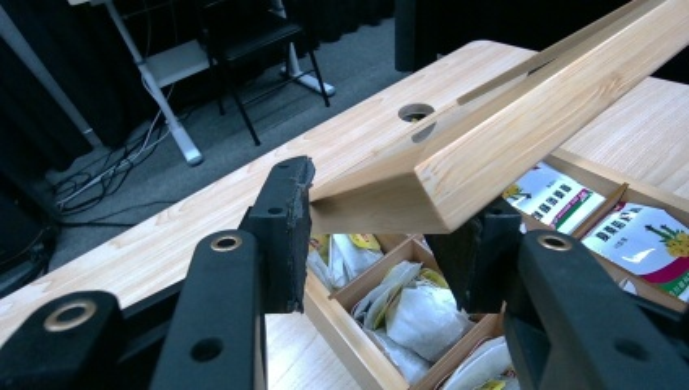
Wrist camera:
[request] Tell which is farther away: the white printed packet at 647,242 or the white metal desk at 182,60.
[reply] the white metal desk
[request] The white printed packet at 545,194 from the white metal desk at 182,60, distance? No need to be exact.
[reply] 1853 mm
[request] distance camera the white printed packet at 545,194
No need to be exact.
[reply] 259 mm
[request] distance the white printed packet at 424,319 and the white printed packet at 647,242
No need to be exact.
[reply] 149 mm
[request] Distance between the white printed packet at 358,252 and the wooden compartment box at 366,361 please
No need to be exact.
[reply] 87 mm
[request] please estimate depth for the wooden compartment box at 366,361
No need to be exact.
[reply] 187 mm
